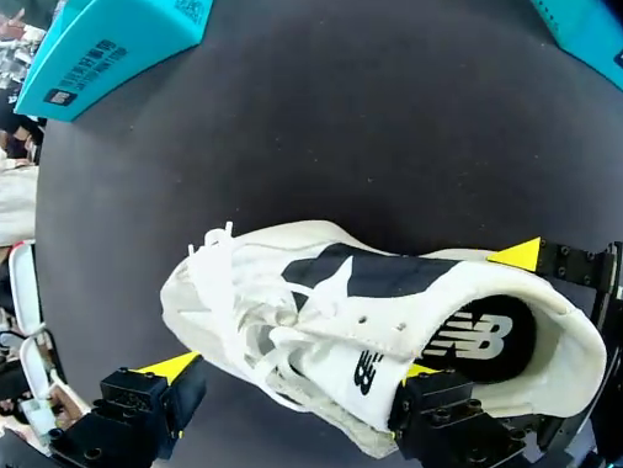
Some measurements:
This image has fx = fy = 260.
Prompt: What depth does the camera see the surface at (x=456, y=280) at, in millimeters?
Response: 97 millimeters

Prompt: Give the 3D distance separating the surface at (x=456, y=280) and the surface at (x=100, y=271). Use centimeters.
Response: 39.8 centimeters

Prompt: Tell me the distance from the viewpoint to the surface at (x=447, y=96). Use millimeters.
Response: 166 millimeters

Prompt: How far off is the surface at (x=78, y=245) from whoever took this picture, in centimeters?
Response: 29.3 centimeters

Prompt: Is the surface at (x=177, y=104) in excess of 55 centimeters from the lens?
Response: no

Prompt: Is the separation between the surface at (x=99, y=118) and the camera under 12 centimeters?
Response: no

